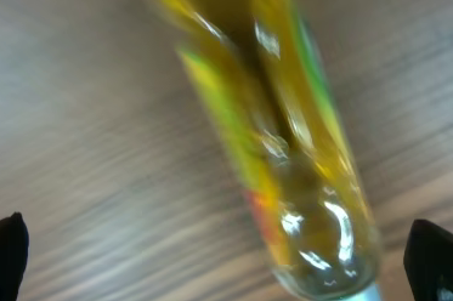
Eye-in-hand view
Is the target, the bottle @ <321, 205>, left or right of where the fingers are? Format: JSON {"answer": "right"}
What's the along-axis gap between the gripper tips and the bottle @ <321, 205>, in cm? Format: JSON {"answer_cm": 4}
